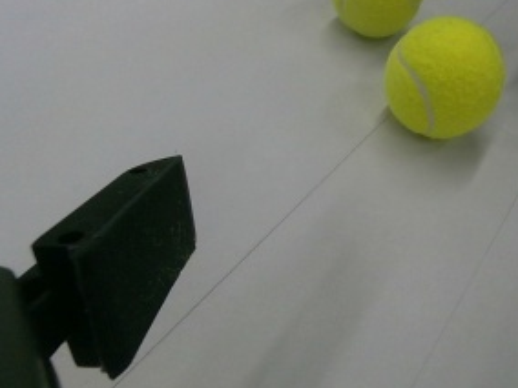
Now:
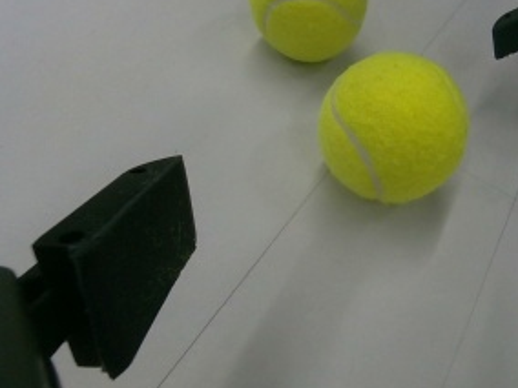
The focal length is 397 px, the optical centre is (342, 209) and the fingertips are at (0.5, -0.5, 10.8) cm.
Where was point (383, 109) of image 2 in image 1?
[439, 52]
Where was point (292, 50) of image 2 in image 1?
[362, 24]
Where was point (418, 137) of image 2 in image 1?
[465, 75]
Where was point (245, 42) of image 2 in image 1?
[321, 23]
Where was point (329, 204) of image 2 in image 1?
[386, 141]
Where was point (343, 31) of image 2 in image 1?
[405, 10]
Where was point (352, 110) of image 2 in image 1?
[415, 54]
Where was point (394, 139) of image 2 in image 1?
[447, 75]
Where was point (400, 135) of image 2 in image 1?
[451, 72]
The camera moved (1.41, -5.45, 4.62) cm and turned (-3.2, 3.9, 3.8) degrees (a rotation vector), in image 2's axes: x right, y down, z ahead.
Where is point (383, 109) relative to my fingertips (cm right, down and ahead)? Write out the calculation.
Match in image 1: (439, 52)
Lens distortion: small
Without the rotation = (439, 52) rotated by (3.2, -3.9, -3.8) degrees = (401, 23)
Parallax in y = 23 - 109 = -86 px
Pixels from centre = 23 - 209 = -186 px
Depth = (focal length × move down - pixels from centre × move ahead) / parallax = (397 × (-5.45) - (-186) × 4.62) / (-86) = (-2163.65 - (-859.32)) / (-86) = -1304.33 / (-86) = 15.2 cm
Right of the camera = (x - centre x) × depth / focal length = (383 - 342) × 15.2 / 397 = 1.6 cm
Down from the camera = (y - centre y) × depth / focal length = (109 - 209) × 15.2 / 397 = -3.8 cm
Offset = (right, down, depth) - fingertips = (1.6, -3.8, 15.2) - (0.5, -0.5, 10.8) = (1.1, -3.3, 4.4) cm
Is that point where the fingertips would close? no
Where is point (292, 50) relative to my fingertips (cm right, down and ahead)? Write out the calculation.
Match in image 1: (362, 24)
Lens distortion: small
Without the rotation = (362, 24) rotated by (3.2, -3.9, -3.8) degrees = (322, -4)
Parallax in y = -4 - 50 = -54 px
Pixels from centre = -4 - 209 = -213 px
Depth = (focal length × move down - pixels from centre × move ahead) / parallax = (397 × (-5.45) - (-213) × 4.62) / (-54) = (-2163.65 - (-984.06)) / (-54) = -1179.59 / (-54) = 21.8 cm
Right of the camera = (x - centre x) × depth / focal length = (292 - 342) × 21.8 / 397 = -2.7 cm
Down from the camera = (y - centre y) × depth / focal length = (50 - 209) × 21.8 / 397 = -8.7 cm
Offset = (right, down, depth) - fingertips = (-2.7, -8.7, 21.8) - (0.5, -0.5, 10.8) = (-3.2, -8.2, 11.0) cm
Is that point where the fingertips would close? no
